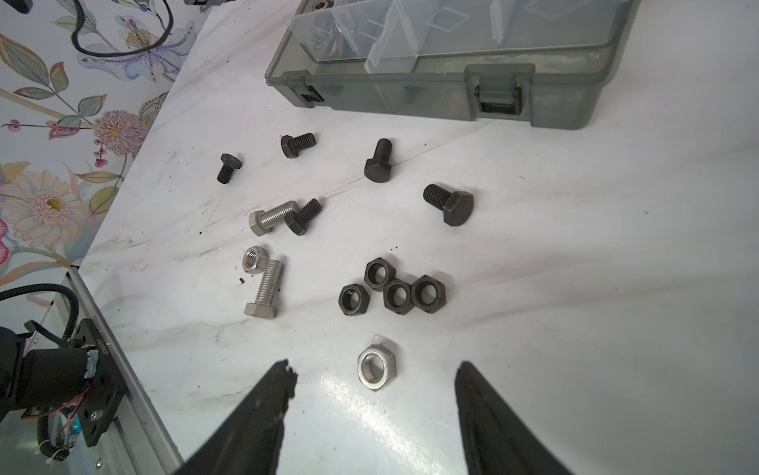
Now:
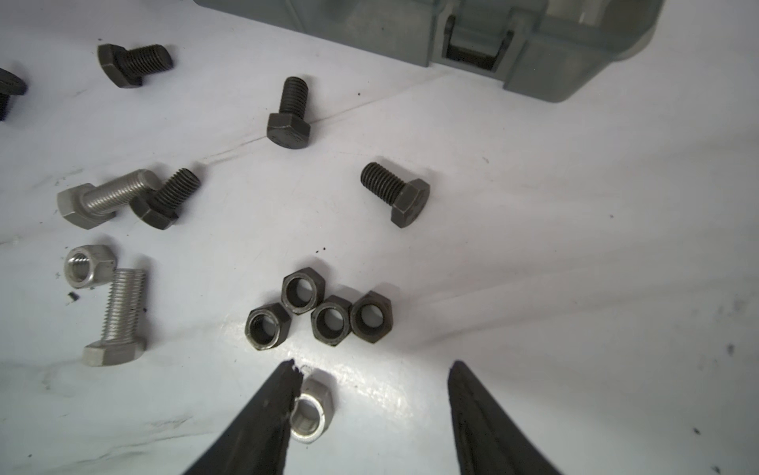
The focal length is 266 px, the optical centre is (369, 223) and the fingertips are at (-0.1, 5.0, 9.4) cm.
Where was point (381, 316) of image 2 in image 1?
[435, 294]
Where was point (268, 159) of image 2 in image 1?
[364, 190]
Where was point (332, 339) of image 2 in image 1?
[398, 308]
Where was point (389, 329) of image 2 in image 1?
[442, 304]
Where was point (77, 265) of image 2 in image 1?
[249, 257]
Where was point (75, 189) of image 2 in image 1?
[256, 212]
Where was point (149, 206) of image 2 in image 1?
[293, 218]
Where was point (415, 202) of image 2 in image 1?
[459, 203]
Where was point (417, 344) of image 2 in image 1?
[466, 321]
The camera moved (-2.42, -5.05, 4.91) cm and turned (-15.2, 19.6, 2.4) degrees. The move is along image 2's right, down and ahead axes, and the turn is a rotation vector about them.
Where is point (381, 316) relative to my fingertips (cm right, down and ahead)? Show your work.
Same point in image 1: (435, 294)
Lens distortion: small
With the camera's turn undone = (435, 294) rotated by (15.2, -19.6, -2.4) degrees = (343, 220)
Shift in y = 220 - 316 = -96 px
Pixels from centre = 220 - 223 = -3 px
Depth = (focal length * move down - pixels from centre * move ahead) / shift = (266 * (-5.05) - (-3) * 4.91) / (-96) = (-1343.3 - (-14.73)) / (-96) = -1328.57 / (-96) = 13.8 cm
Right of the camera: about 0.6 cm
Down from the camera: about 4.5 cm
From the fingertips = (right, down, depth) - fingertips = (0.6, 4.5, 13.8) - (-0.1, 5.0, 9.4) = (0.7, -0.5, 4.4) cm
Between the fingers? no
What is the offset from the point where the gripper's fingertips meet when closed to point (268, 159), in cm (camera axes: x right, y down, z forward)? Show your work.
Same point in image 1: (364, 190)
Lens distortion: small
With the camera's turn undone = (364, 190) rotated by (15.2, -19.6, -2.4) degrees = (261, 110)
Shift in y = 110 - 159 = -49 px
Pixels from centre = 110 - 223 = -113 px
Depth = (focal length * move down - pixels from centre * move ahead) / shift = (266 * (-5.05) - (-113) * 4.91) / (-49) = (-1343.3 - (-554.83)) / (-49) = -788.47 / (-49) = 16.1 cm
Right of the camera: about -6.1 cm
Down from the camera: about -3.6 cm
From the fingertips = (right, down, depth) - fingertips = (-6.1, -3.6, 16.1) - (-0.1, 5.0, 9.4) = (-6.0, -8.6, 6.7) cm
Between the fingers? no
